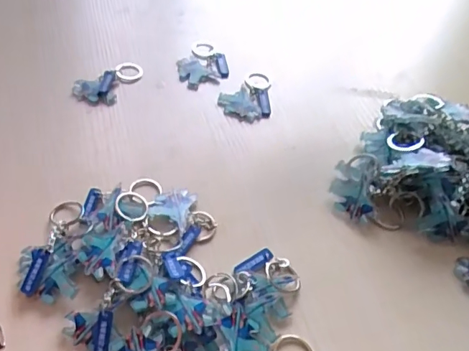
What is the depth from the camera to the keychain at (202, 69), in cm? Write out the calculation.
Edges: (177, 72), (225, 57)
True size across the line of sight ≈ 5.0 cm
Size in pixels = √((225 - 177)² + (72 - 57)²) = 50 px
Focal length ≈ 470 px
Distance from the camera = focal length · true size / size in pixels = 470 · 5.0 / 50 = 47.0 cm
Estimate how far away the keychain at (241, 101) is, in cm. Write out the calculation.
Edges: (217, 101), (269, 100)
True size across the line of sight ≈ 4.9 cm
Size in pixels = √((269 - 217)² + (101 - 100)²) = 52 px
Distance from the camera = focal length · true size / size in pixels = 470 · 4.9 / 52 = 44.3 cm
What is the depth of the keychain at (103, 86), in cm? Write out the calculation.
Edges: (73, 95), (142, 69)
True size across the line of sight ≈ 7.0 cm
Size in pixels = √((142 - 73)² + (95 - 69)²) = 74 px
Distance from the camera = focal length · true size / size in pixels = 470 · 7.0 / 74 = 44.5 cm
